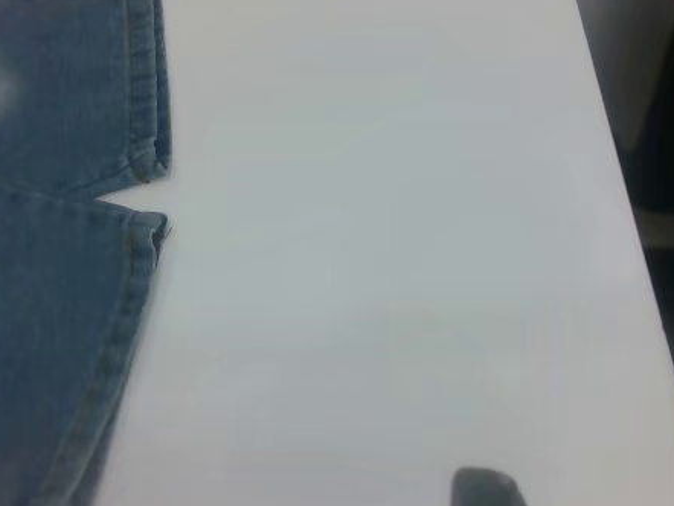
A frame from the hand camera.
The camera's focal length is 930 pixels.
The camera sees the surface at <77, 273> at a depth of 48 cm.
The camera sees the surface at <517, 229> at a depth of 49 cm.
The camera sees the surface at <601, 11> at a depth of 99 cm.
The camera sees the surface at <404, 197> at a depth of 50 cm.
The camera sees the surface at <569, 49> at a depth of 56 cm.
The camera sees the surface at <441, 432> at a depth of 42 cm.
